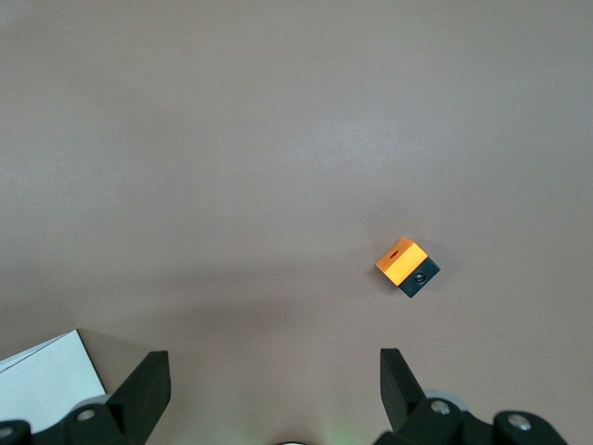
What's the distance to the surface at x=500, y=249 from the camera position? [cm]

65.9 centimetres

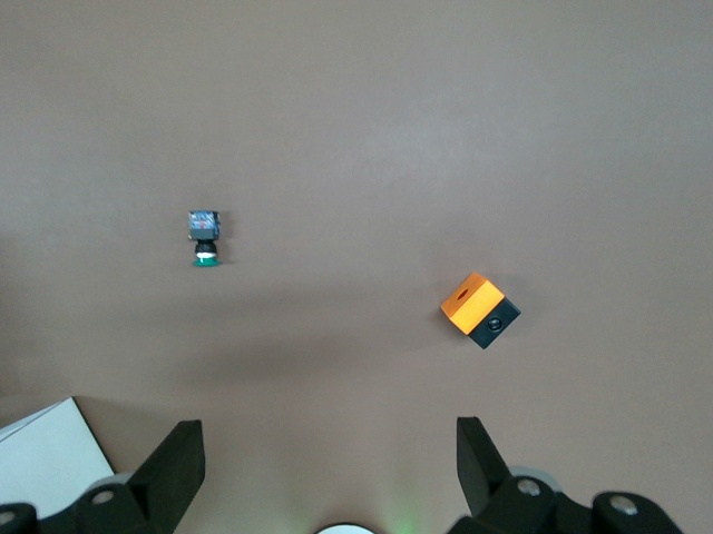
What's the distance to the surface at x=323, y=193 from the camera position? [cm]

61.7 centimetres

